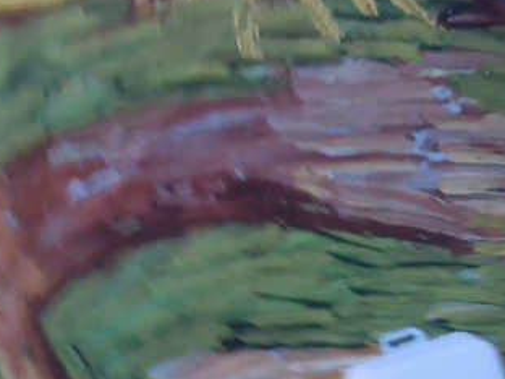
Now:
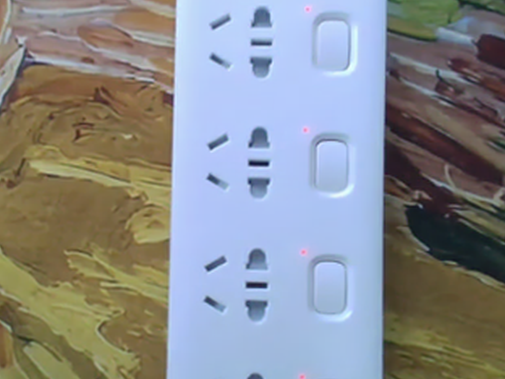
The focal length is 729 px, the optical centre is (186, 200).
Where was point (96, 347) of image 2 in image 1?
out of view
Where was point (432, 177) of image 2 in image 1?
out of view
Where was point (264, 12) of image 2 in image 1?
out of view
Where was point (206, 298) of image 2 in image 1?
out of view
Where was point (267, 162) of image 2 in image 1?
out of view
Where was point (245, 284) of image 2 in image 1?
out of view
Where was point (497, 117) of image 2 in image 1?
out of view
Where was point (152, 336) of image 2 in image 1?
out of view
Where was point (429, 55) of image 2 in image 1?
out of view
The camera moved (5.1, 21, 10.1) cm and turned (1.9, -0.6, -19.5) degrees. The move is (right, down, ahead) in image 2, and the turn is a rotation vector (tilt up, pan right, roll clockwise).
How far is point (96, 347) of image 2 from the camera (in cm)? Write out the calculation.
Same point in image 1: out of view, so can't triangulate
Depth by eye ≈ 27.5 cm
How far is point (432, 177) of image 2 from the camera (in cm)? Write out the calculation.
Same point in image 1: out of view, so can't triangulate
Depth by eye ≈ 28.0 cm
